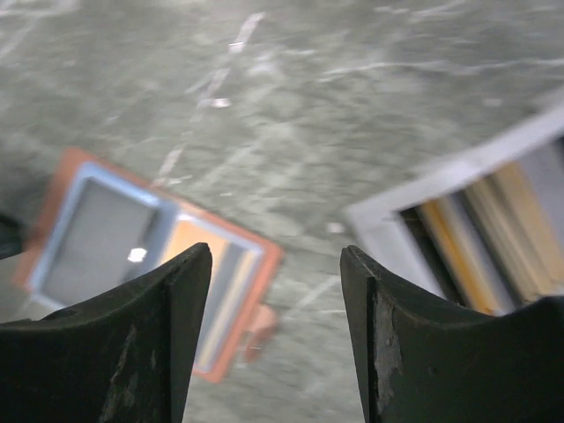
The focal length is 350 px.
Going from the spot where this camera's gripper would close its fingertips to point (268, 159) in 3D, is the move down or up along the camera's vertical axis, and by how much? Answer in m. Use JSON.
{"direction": "up", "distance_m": 0.049}

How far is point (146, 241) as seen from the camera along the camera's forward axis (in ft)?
0.74

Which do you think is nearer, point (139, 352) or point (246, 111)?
point (139, 352)

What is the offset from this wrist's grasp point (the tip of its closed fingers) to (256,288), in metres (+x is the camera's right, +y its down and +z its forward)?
(-0.018, 0.036, 0.082)

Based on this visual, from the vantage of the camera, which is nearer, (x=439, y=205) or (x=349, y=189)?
(x=439, y=205)

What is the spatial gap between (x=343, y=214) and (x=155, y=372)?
0.523 ft

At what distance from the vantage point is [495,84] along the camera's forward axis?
0.22 m

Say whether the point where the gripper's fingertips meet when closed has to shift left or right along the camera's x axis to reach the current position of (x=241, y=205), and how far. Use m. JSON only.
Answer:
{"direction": "left", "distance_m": 0.029}

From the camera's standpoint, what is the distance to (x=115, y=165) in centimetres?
23.2

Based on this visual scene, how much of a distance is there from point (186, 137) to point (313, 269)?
0.12m

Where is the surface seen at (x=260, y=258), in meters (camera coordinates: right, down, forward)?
(-0.019, 0.033, 0.232)

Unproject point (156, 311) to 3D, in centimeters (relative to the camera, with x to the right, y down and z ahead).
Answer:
(-3.6, 2.8, 9.5)

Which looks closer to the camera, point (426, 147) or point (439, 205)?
point (439, 205)

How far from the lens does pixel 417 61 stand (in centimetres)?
22.3

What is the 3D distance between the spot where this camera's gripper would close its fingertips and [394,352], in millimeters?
77

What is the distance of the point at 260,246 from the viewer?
0.23 metres

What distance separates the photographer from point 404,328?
72 millimetres

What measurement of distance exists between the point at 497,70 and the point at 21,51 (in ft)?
1.03

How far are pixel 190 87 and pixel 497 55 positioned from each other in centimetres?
20.0

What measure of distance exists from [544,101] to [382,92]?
4.11 inches

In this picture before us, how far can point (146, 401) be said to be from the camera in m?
0.09

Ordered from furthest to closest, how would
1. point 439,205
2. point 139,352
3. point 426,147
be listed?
point 426,147
point 439,205
point 139,352

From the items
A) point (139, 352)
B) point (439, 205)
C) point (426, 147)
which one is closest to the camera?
point (139, 352)

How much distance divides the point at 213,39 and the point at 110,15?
7.1 centimetres

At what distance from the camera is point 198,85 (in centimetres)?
22.8

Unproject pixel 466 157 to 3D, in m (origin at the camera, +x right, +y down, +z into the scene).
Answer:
(0.079, -0.023, 0.152)

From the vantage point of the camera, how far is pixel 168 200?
232 mm
